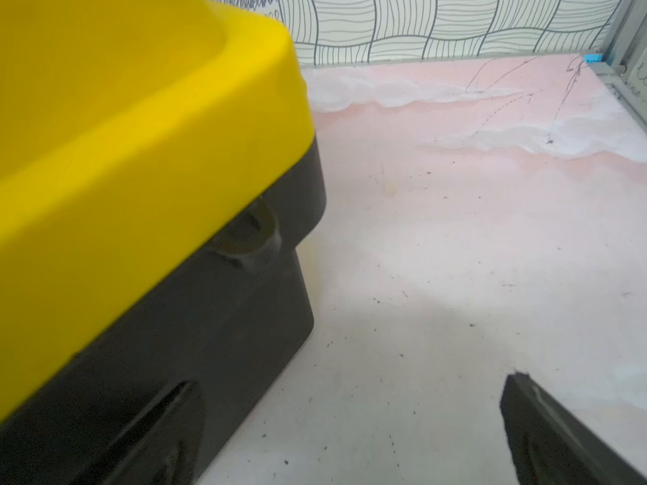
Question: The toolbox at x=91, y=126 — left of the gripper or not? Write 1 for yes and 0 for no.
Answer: 1

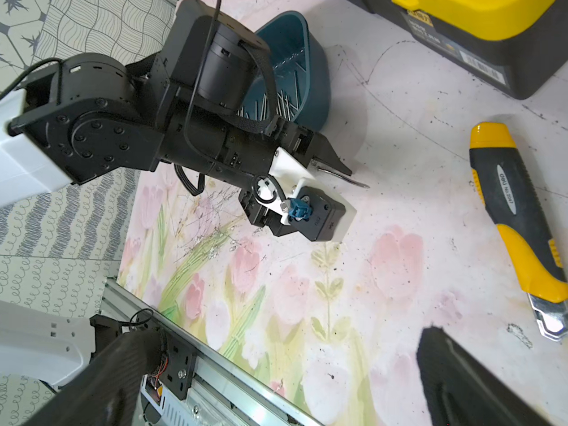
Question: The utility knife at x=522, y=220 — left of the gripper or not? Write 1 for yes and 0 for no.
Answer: 0

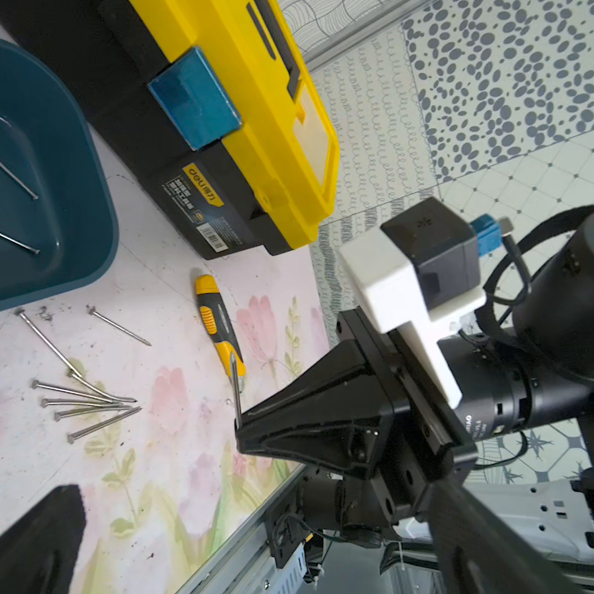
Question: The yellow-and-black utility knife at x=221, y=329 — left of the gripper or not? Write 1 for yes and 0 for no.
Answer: 1

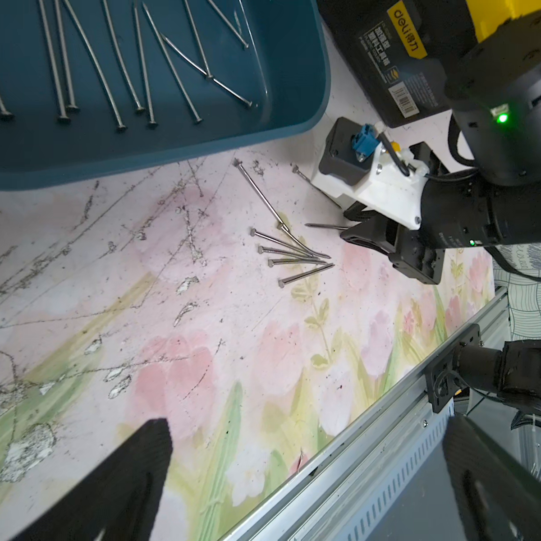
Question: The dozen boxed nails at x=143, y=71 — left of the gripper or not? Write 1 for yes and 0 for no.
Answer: 1

